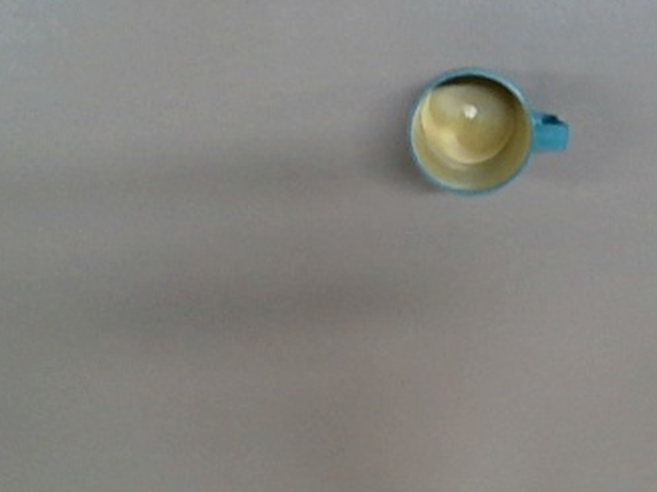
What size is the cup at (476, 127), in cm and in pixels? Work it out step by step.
Physical size: about 9.3 cm
Endpoints: (416, 164), (525, 99)
Size in the image = sqrt((525 - 416)^2 + (164 - 99)^2) = 127 px
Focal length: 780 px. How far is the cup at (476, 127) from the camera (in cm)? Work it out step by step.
Distance from the camera = focal length * physical size / size in the image = 780 * 9.3 / 127 = 57.1 cm
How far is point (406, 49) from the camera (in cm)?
58.4
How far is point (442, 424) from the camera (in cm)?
67.0
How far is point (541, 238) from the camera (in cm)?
62.0
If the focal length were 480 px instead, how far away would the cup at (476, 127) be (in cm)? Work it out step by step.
Distance from the camera = focal length * physical size / size in the image = 480 * 9.3 / 127 = 35.1 cm
